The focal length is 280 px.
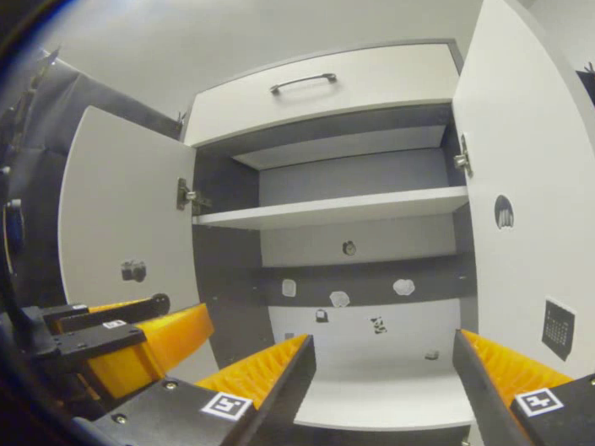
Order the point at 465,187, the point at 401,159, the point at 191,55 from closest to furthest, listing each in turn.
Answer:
the point at 465,187 < the point at 401,159 < the point at 191,55

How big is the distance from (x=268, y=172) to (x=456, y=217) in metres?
0.476

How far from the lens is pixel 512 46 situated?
0.110m

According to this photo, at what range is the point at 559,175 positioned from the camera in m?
0.101

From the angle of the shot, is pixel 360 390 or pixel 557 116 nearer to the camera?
pixel 557 116

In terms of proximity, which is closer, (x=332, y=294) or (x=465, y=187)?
(x=465, y=187)

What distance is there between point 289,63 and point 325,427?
0.786 m

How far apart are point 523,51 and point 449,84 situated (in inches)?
9.76

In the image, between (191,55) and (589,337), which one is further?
(191,55)

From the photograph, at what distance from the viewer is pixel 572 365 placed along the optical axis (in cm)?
7.4

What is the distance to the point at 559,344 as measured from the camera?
0.308 feet

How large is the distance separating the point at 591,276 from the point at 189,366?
523 mm

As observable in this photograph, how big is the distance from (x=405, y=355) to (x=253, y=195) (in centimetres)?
58.6

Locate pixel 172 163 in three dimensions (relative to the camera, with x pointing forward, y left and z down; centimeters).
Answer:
(43.0, 22.6, -11.3)

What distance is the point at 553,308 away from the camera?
11.0 cm

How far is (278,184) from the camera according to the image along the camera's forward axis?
690 millimetres

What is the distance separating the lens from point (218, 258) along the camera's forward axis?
529mm

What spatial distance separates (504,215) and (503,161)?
5.9 centimetres

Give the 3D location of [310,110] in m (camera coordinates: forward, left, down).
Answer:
(0.396, -0.009, -0.199)

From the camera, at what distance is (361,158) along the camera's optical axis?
614mm

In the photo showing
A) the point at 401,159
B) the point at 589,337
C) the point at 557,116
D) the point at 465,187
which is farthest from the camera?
the point at 401,159

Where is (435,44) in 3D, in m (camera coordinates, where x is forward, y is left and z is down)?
(0.325, -0.202, -0.357)

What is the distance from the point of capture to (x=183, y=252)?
1.443 feet
